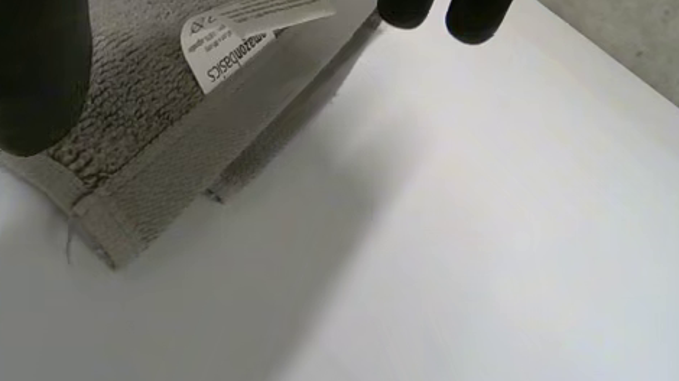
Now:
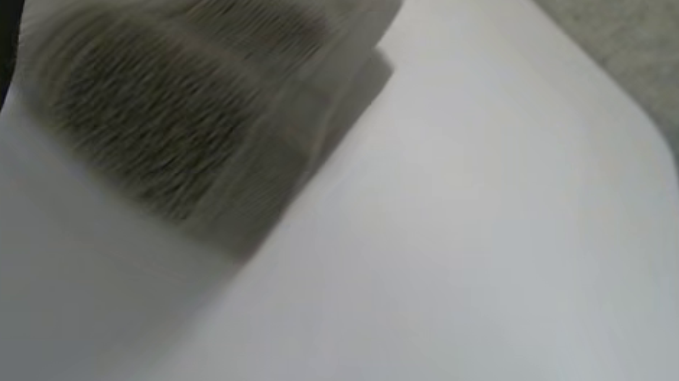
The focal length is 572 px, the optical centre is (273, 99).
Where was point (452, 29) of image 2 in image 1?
[615, 135]
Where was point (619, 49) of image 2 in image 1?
out of view
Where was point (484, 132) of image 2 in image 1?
out of view
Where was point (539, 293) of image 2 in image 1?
out of view
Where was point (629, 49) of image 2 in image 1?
out of view
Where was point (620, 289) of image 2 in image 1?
out of view
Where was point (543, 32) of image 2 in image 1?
out of view
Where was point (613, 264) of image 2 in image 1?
out of view
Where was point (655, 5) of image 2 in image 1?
out of view
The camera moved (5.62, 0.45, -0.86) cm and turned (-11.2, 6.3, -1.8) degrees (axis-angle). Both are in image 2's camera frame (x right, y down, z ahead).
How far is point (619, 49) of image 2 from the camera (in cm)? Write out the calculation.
In image 1: out of view, so can't triangulate
Estimated depth ≈ 58.2 cm
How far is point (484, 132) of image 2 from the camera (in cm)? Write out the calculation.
In image 1: out of view, so can't triangulate
Estimated depth ≈ 32.9 cm
